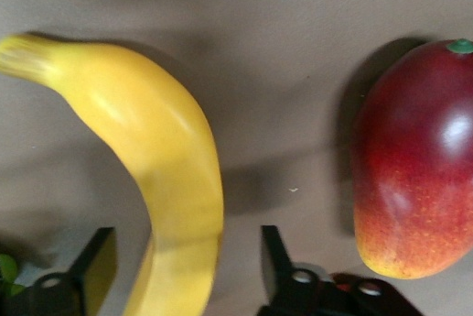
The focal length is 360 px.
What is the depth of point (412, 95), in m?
0.132
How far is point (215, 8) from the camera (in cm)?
14.6
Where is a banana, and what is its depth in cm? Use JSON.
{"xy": [155, 142], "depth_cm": 13.1}
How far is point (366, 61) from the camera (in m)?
0.164
